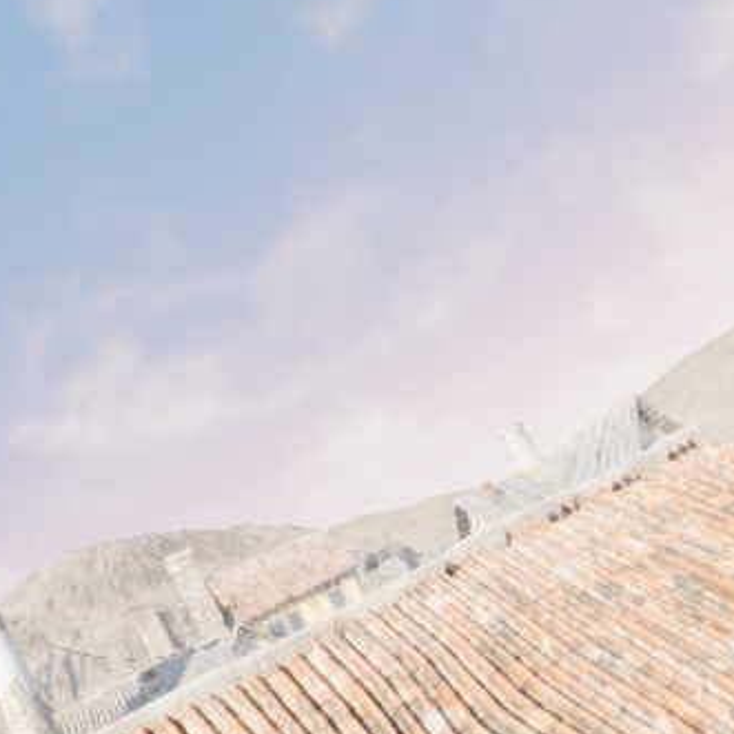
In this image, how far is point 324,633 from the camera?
5.78 m

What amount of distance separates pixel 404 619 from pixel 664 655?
210cm

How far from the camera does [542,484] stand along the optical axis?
35116mm

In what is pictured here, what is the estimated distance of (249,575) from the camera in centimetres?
3540

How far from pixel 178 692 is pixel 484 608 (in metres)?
2.58

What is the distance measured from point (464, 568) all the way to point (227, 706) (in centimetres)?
246

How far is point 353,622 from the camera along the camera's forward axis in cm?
585

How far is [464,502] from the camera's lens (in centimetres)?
3330

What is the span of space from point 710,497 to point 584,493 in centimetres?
125

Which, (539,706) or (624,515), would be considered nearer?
(539,706)

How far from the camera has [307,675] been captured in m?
5.36

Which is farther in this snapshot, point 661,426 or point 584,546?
point 661,426

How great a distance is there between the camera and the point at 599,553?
20.5ft

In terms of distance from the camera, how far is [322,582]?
1355 inches

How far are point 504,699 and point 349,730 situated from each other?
1.16m

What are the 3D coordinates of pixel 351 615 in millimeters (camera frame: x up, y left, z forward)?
(-2211, 137, 5926)

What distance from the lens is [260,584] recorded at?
34836 mm

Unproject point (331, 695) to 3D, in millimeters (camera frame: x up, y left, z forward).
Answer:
(-2532, 275, 5066)

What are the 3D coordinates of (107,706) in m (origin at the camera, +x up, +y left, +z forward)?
(-11.22, 8.51, 21.93)

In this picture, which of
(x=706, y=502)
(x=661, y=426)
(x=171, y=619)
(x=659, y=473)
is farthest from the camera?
(x=171, y=619)

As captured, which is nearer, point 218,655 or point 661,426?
point 218,655

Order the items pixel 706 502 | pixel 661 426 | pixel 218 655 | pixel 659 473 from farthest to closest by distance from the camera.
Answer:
pixel 661 426, pixel 218 655, pixel 659 473, pixel 706 502

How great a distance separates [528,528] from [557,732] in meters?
2.52
